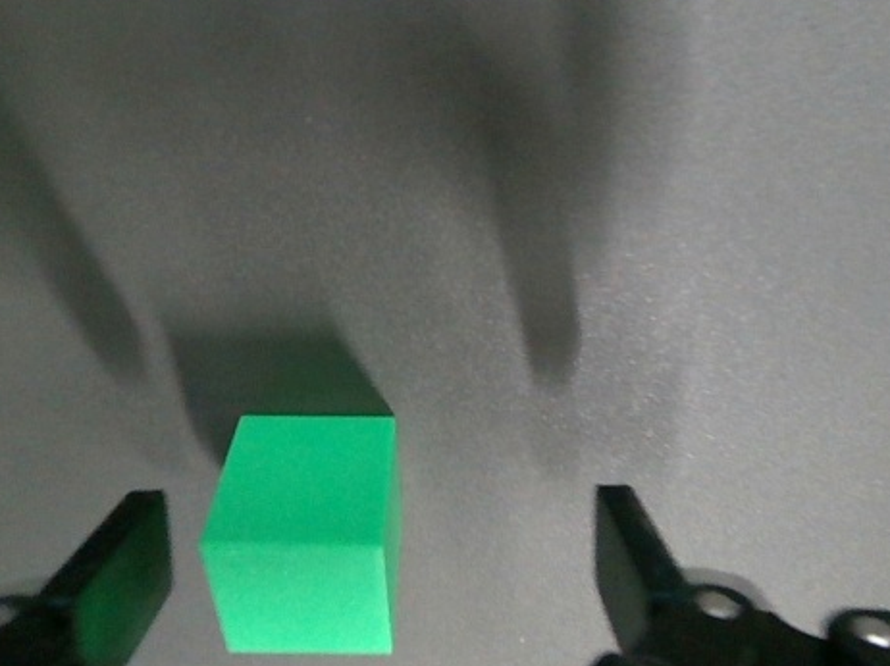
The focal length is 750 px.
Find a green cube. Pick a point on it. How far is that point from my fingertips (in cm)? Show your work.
Where the fingertips would meet: pixel (384, 538), depth ≈ 16.4 cm
Green cube: pixel (299, 547), depth ≈ 14.0 cm
Forward = object depth - fingertip depth = 14.0 - 16.4 = -2.4 cm
Right of the fingertips ≈ -1.5 cm
Down from the fingertips ≈ -0.7 cm
Distance = sqrt(forward^2 + right^2 + down^2) = sqrt((-2.4)^2 + (-1.5)^2 + (-0.7)^2) = 2.9 cm
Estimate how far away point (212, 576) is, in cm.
14.5
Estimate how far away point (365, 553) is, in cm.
14.0
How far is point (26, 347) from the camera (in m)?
0.157
